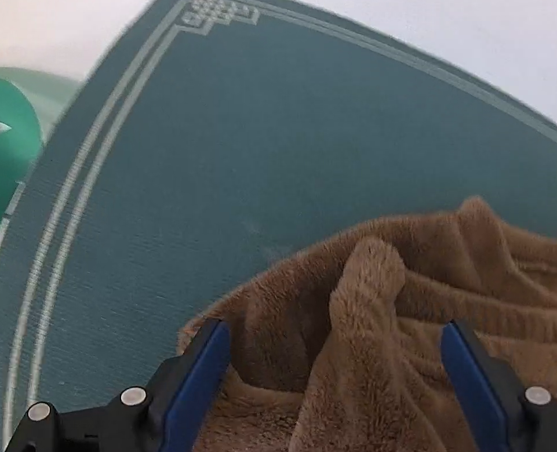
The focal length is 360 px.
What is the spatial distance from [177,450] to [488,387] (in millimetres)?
74

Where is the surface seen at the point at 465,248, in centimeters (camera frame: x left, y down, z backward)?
(-9.6, 1.2, -16.5)

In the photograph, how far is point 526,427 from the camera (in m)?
0.054

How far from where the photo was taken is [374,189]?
7.81 inches

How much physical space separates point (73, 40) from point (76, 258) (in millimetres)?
361

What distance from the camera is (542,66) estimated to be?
0.351m

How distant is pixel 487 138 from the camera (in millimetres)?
260

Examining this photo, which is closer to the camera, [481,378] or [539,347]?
[481,378]

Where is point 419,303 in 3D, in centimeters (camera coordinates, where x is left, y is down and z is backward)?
(-6.4, 3.6, -15.0)

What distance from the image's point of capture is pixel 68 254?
14.1cm

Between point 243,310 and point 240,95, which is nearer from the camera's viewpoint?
point 243,310

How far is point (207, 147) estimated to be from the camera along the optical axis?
18.5 cm

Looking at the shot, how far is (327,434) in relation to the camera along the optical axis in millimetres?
95

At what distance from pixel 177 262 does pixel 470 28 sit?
405 millimetres

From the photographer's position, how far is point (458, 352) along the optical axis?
8.8 centimetres

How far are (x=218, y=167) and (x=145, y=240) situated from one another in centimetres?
5.4

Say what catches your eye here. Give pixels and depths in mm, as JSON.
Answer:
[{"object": "brown fleece sweater", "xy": [391, 434], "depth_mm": 92}, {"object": "desk", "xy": [227, 183], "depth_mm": 178}]

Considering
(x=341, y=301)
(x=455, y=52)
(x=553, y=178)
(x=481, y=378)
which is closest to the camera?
(x=481, y=378)
